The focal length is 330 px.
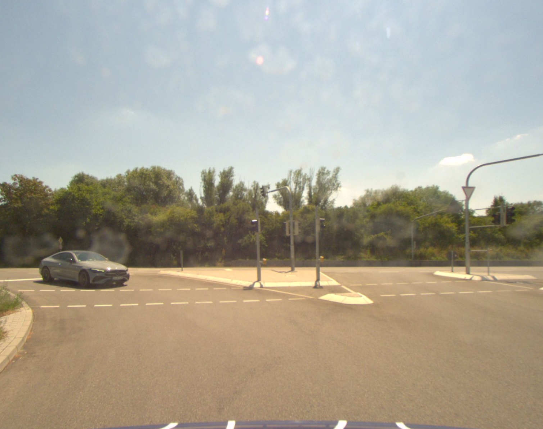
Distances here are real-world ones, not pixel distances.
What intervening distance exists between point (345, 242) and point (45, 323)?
128 feet

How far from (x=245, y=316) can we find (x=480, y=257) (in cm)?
4569

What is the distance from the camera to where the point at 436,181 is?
208 ft

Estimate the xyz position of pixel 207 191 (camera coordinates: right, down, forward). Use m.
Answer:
(-10.61, -3.55, 52.43)

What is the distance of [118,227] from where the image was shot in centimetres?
3722

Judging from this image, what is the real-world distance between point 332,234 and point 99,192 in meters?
31.1

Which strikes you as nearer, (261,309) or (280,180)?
(261,309)

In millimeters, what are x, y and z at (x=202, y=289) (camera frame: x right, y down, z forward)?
(-2888, 3071, 13028)

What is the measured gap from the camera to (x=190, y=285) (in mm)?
14298

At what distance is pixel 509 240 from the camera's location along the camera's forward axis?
5011 centimetres

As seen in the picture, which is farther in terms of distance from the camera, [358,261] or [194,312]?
[358,261]

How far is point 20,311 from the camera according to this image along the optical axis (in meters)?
7.58

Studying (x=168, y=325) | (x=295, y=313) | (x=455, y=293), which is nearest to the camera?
(x=168, y=325)

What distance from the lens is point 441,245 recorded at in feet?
153

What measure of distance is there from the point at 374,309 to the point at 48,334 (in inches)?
304

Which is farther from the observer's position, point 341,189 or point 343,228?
point 341,189

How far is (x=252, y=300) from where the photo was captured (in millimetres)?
10285

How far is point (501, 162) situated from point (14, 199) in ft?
136

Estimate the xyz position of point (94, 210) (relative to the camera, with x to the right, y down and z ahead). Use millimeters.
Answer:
(-21178, -560, 37207)

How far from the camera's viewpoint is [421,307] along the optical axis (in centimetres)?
912

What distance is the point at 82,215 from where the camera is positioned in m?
37.1

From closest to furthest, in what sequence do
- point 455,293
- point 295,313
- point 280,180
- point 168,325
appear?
point 168,325 < point 295,313 < point 455,293 < point 280,180

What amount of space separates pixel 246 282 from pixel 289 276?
3275 millimetres
